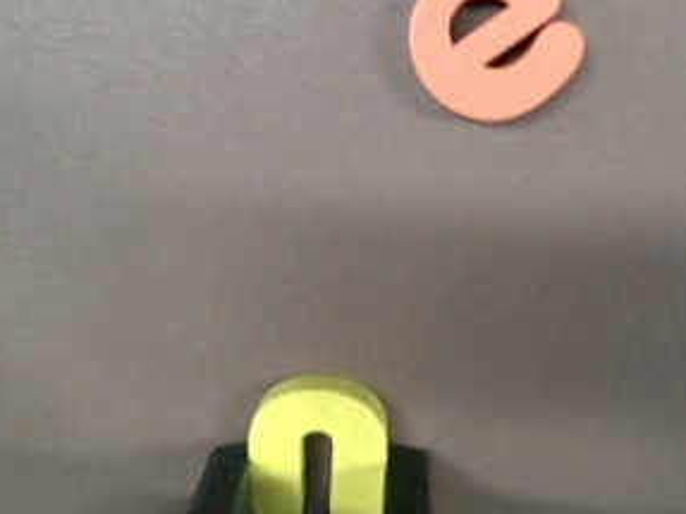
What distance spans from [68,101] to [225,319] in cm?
4.5

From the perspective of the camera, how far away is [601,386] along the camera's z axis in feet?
0.509

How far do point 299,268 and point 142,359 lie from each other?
3.1 cm

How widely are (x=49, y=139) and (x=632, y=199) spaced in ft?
0.319

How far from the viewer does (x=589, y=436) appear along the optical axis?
157mm

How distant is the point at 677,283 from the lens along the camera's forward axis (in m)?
0.151

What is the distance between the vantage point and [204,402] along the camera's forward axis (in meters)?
0.161

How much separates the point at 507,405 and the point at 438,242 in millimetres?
30

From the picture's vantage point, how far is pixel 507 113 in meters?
0.143

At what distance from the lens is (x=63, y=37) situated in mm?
153

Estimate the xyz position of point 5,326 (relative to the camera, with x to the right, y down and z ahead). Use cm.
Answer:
(-5.7, 1.2, 16.2)

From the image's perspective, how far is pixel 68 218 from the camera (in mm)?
158

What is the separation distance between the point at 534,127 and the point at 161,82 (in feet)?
0.203

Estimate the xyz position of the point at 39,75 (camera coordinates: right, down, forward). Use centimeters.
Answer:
(-5.1, -3.0, 15.4)

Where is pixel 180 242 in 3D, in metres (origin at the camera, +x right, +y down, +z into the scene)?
(-0.027, -0.003, 0.157)

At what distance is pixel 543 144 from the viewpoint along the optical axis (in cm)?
14.9

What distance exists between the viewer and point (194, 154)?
154mm

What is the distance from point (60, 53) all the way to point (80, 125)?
0.012 meters
